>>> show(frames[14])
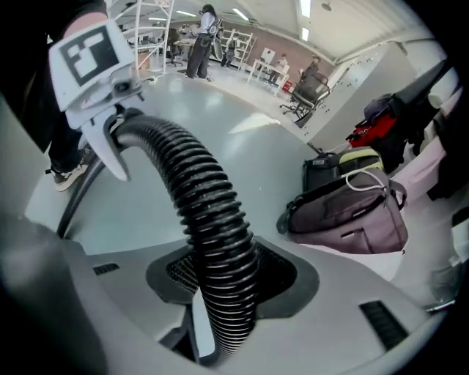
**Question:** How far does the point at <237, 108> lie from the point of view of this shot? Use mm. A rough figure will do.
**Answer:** About 809 millimeters

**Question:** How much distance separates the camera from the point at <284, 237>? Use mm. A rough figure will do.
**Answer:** About 404 millimeters

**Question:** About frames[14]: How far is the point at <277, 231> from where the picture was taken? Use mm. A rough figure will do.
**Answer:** About 418 millimeters

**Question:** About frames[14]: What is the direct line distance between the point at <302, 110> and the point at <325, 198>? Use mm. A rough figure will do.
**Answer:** About 3095 millimeters

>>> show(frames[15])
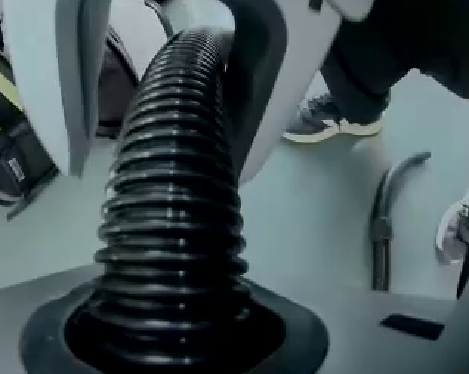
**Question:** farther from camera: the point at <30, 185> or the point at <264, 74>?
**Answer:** The point at <30, 185>

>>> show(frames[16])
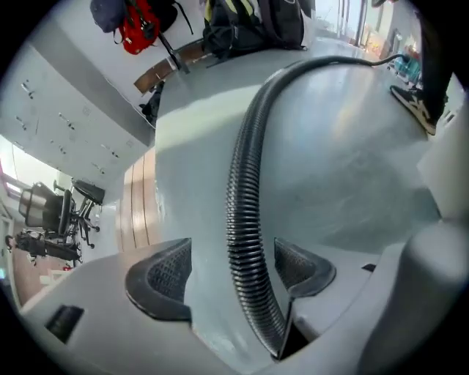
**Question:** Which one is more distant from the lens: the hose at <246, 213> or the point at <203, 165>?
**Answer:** The point at <203, 165>

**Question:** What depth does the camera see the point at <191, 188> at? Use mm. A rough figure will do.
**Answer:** About 182 millimeters

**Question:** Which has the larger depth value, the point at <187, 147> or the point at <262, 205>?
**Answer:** The point at <187, 147>

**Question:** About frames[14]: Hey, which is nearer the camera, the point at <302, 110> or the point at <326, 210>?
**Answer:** The point at <326, 210>

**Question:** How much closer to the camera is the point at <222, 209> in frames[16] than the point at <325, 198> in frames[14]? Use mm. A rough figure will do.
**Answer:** 166 millimeters

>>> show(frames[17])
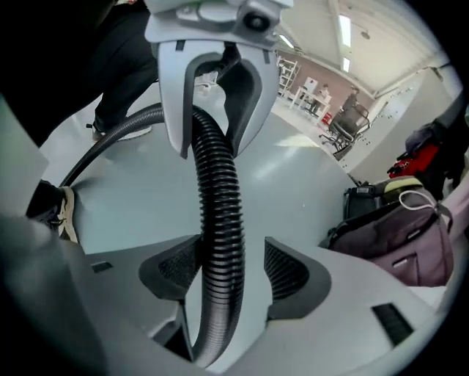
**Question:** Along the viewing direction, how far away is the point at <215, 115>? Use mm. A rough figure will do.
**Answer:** About 651 millimeters

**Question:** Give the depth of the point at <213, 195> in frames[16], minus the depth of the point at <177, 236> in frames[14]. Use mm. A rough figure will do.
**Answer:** -130 millimeters

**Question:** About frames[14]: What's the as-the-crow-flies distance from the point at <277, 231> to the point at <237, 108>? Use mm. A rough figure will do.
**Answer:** About 908 millimeters

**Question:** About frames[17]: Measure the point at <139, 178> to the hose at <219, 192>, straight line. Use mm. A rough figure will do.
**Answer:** About 334 millimeters

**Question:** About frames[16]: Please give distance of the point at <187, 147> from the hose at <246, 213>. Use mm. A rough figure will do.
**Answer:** About 186 millimeters

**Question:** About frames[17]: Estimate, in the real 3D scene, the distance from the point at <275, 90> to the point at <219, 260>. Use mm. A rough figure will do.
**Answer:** About 151 millimeters

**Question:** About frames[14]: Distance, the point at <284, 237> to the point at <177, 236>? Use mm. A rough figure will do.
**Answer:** About 399 millimeters

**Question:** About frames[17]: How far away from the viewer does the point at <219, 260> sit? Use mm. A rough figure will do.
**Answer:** About 73 millimeters

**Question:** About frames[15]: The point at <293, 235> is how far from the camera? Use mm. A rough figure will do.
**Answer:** About 517 millimeters

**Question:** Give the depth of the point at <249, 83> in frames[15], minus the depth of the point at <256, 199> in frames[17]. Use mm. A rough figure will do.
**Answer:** -257 millimeters

